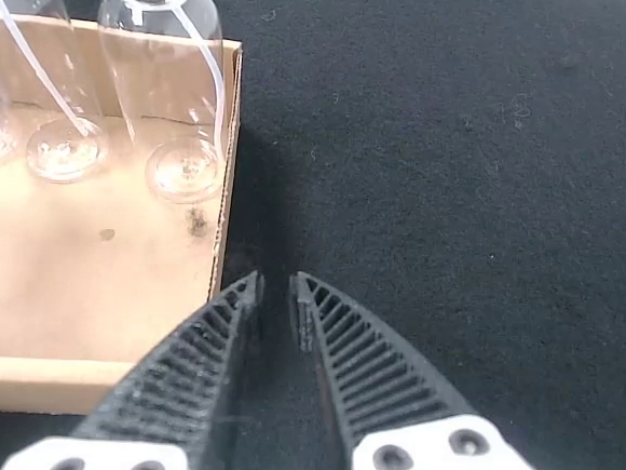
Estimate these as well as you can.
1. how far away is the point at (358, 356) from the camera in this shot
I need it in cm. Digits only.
10.4
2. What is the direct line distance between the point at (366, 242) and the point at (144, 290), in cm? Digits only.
12.0
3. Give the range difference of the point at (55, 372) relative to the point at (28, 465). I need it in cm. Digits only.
8.4
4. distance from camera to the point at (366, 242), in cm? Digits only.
27.0
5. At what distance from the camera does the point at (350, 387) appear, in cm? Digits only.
9.7
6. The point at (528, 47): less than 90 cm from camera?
Yes
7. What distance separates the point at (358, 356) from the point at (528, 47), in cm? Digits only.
35.1
